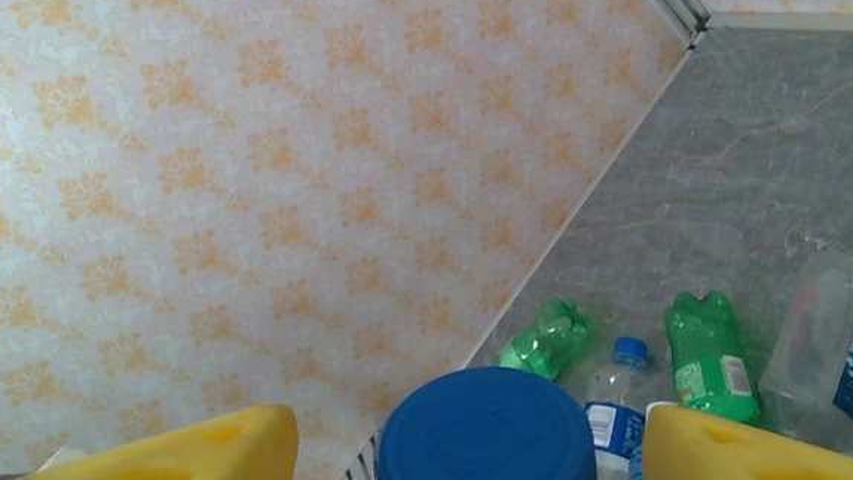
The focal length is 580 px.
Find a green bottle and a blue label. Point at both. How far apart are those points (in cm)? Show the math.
Green bottle: at (712, 381), depth ≈ 43.8 cm
Blue label: at (617, 425), depth ≈ 48.9 cm
Difference in the image plane ≈ 7.9 cm
Depth difference = 48.9 - 43.8 = 5.1 cm
Distance = √(difference in the image plane² + depth difference²) = √(7.9² + 5.1²) = 9.4 cm
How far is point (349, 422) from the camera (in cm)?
79.6
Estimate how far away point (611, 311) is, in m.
0.62
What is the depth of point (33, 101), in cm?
54.8
